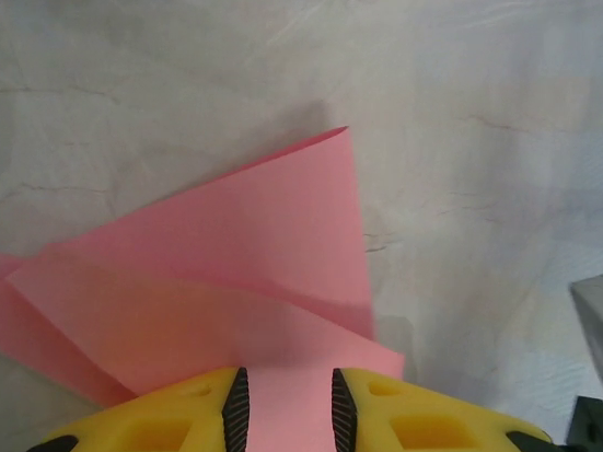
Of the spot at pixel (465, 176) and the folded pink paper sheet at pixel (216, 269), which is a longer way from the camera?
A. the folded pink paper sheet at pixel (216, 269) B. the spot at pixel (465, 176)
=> B
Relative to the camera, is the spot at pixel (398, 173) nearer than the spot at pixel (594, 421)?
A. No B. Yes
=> B
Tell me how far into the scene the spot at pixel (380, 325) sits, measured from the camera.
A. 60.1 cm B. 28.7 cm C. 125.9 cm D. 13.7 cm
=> D
